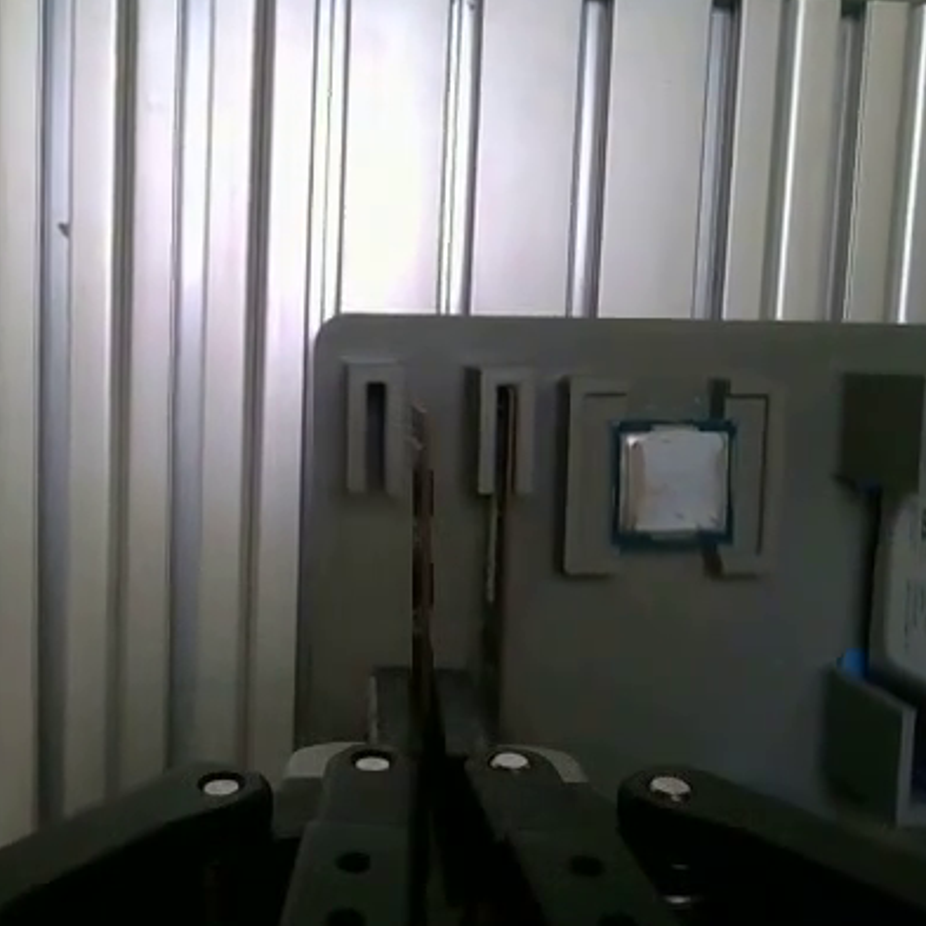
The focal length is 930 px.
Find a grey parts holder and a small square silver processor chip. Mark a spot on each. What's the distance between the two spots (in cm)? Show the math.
Grey parts holder: at (646, 656), depth ≈ 28.2 cm
Small square silver processor chip: at (672, 465), depth ≈ 26.6 cm
Difference across the image ≈ 5.8 cm
Depth difference = 28.2 − 26.6 = 1.6 cm
Distance = √(difference across the image² + depth difference²) = √(5.8² + 1.6²) = 6.0 cm
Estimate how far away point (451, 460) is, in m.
0.271
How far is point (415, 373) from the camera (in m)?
0.270
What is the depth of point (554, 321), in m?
0.273
